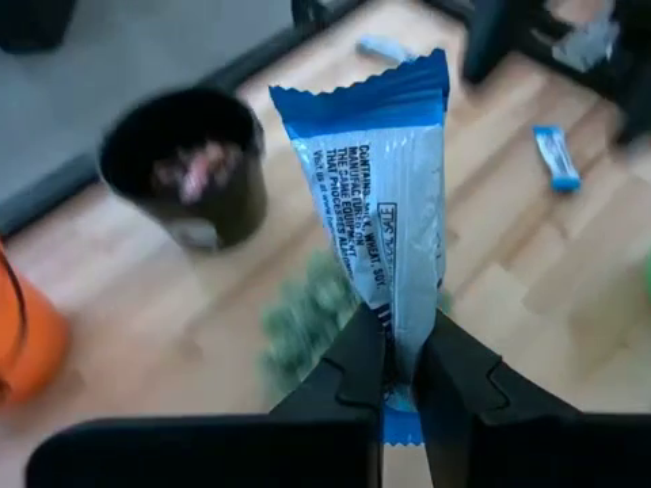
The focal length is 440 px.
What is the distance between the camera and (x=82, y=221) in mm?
522

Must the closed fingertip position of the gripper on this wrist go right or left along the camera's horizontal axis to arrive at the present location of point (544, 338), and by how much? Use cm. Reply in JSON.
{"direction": "right", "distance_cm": 18.4}

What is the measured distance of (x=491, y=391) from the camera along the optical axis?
6.3 centimetres

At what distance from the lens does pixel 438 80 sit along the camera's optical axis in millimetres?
82

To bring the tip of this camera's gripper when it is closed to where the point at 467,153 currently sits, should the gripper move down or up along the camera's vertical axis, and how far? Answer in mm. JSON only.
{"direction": "up", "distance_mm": 126}

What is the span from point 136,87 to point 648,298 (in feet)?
6.703

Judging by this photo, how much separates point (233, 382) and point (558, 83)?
0.526 m

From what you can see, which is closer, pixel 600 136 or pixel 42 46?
pixel 600 136

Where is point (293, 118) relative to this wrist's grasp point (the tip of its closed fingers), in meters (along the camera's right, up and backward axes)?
(-0.024, 0.043, 0.026)

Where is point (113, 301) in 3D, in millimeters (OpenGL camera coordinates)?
(-217, -59, -467)

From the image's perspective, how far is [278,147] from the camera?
1.790 feet

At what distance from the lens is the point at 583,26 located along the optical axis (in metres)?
0.574

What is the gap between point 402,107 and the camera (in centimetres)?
8.1

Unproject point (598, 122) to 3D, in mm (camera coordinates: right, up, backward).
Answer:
(330, 147, -505)

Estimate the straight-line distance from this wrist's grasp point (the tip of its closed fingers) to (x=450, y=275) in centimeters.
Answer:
34.3

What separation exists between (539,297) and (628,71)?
0.307 meters

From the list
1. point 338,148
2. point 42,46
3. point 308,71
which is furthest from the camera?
point 42,46

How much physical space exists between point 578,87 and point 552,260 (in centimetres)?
26.0

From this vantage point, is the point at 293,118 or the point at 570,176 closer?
the point at 293,118

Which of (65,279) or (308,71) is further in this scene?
(308,71)

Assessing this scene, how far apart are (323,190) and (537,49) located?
1.982 feet

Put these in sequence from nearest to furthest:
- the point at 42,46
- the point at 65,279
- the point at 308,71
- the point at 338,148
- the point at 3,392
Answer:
the point at 338,148
the point at 3,392
the point at 65,279
the point at 308,71
the point at 42,46

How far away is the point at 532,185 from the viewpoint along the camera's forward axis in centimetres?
47.3

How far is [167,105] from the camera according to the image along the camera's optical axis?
0.451 metres

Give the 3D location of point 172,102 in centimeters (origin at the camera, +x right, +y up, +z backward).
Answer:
(-15.1, 14.1, -45.1)

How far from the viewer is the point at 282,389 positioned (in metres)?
0.312

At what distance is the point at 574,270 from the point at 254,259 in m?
0.326
